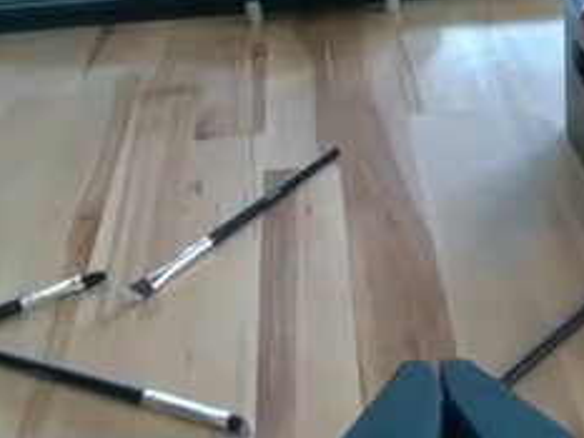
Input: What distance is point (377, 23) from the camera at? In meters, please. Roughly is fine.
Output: 0.61m
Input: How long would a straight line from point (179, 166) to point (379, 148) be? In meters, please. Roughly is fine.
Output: 0.12m
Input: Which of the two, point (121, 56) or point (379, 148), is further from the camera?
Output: point (121, 56)
